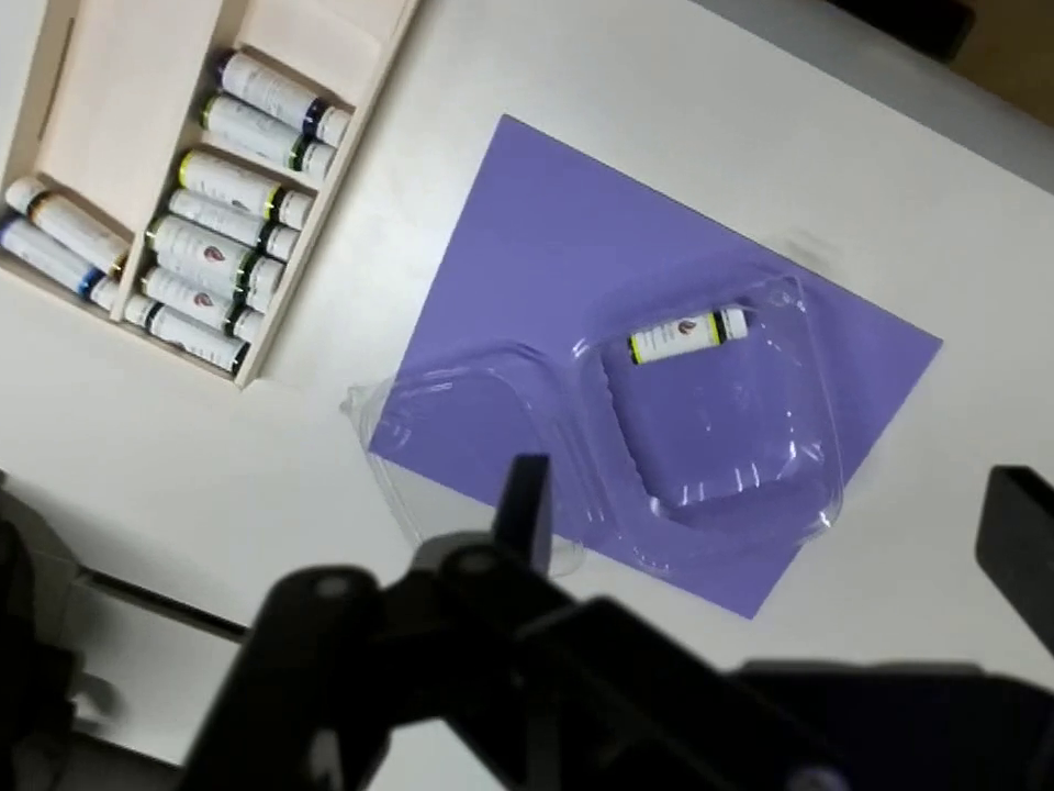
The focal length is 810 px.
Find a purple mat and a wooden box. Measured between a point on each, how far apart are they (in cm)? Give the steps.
Purple mat: pixel (529, 241), depth ≈ 52.8 cm
Wooden box: pixel (129, 99), depth ≈ 49.5 cm
Gap across the image ≈ 25.5 cm
Depth gap = 52.8 − 49.5 = 3.3 cm
Straight-line distance = √(gap across the image² + depth gap²) = √(25.5² + 3.3²) = 25.7 cm
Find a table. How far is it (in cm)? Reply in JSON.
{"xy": [903, 220], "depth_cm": 52.1}
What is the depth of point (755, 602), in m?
0.636
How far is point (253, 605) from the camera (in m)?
0.644
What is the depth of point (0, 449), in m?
0.591
